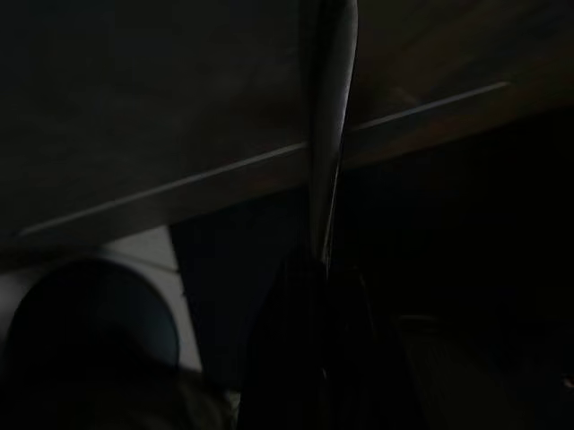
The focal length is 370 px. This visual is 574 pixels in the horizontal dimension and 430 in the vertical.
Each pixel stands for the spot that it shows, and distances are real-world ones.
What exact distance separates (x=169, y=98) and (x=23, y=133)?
67 millimetres

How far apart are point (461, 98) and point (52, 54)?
0.331 metres

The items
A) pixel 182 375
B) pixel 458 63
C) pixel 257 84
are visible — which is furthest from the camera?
pixel 182 375

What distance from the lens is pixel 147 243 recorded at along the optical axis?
682 millimetres

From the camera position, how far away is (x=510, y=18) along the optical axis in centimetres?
18.7

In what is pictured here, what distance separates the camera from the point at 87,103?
0.150 metres

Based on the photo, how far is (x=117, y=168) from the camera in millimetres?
249

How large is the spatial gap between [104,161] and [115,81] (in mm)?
99

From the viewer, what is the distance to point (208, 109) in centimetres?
19.4

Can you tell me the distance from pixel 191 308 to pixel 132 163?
1.603 ft

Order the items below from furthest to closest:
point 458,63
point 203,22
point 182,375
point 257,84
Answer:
1. point 182,375
2. point 458,63
3. point 257,84
4. point 203,22

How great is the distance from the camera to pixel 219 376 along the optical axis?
66.9 cm

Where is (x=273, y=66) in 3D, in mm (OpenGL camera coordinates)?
(-7, 68, -166)

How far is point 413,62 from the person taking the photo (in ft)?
0.693

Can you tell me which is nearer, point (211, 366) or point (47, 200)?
point (47, 200)

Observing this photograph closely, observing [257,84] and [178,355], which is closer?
[257,84]

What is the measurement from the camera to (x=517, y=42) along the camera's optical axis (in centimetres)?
22.4

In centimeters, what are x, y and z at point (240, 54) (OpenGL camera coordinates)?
(-1.9, 6.5, -14.6)

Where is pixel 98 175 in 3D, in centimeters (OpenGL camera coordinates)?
(-13.2, 2.6, -25.0)

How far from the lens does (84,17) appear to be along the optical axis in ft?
0.337

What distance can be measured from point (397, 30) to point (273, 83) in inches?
2.51

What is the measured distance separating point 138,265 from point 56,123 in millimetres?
570

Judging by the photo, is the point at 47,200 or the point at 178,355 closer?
the point at 47,200
